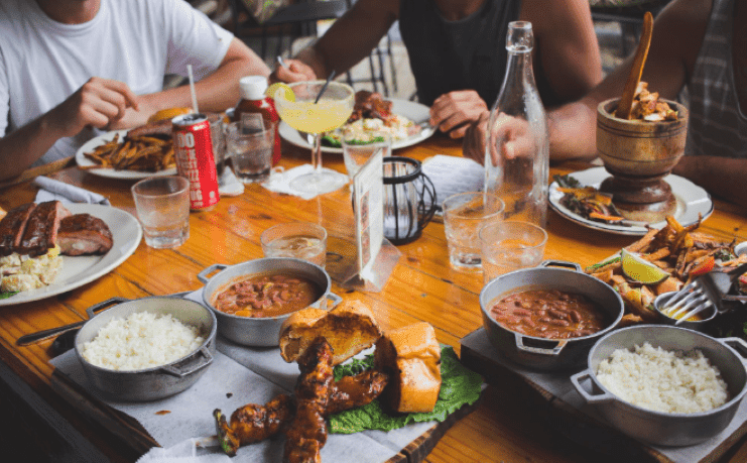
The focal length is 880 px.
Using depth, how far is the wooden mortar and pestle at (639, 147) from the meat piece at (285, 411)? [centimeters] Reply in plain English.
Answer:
approx 59.9 cm
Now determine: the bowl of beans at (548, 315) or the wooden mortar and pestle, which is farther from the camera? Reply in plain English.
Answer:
The wooden mortar and pestle is further.
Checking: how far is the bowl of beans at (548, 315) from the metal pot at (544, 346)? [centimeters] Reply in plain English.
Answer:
Close to 7.8 cm.
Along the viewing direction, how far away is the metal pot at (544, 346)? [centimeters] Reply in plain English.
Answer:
Maybe 88.1 cm.
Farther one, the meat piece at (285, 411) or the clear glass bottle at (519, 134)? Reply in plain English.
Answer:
The clear glass bottle is further.
